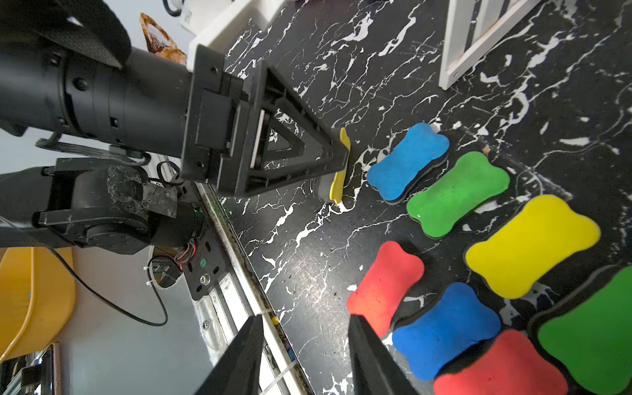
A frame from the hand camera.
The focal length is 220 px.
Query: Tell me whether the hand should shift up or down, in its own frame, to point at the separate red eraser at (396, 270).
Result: Down
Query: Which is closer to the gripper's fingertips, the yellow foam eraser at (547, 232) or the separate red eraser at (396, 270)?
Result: The separate red eraser
